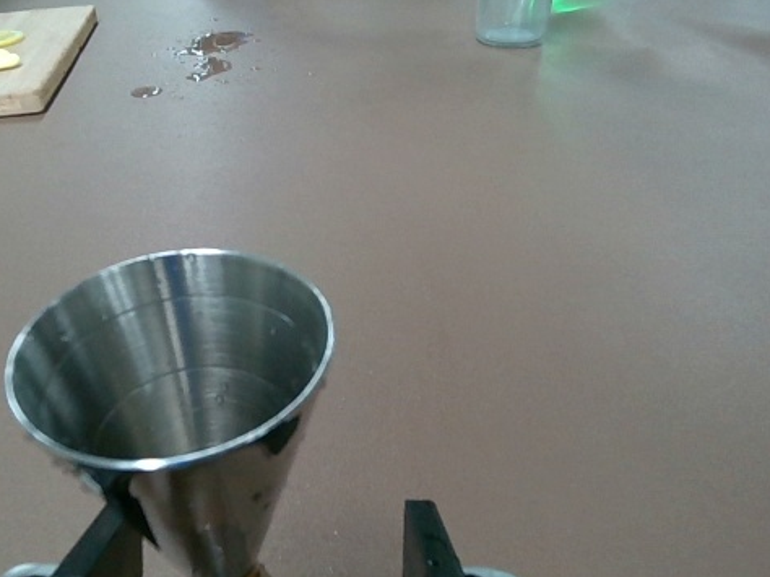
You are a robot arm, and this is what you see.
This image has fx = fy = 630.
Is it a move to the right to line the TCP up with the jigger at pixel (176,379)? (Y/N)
N.
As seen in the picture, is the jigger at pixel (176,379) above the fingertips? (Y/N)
Y.
